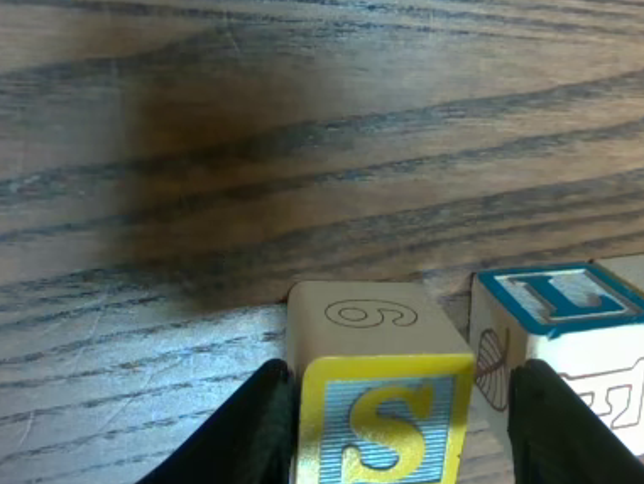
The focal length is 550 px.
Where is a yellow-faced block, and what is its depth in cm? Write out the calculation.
Position in the image: (379, 352)
Edge pixels: (303, 390), (469, 390)
Size in pixels = 469 - 303 = 166 px
Real size ≈ 2.8 cm
Distance = focal length × real size / size in pixels = 550 × 2.8 / 166 = 9.3 cm
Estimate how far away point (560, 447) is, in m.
0.07
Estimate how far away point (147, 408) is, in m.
0.11
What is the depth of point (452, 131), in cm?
11.4
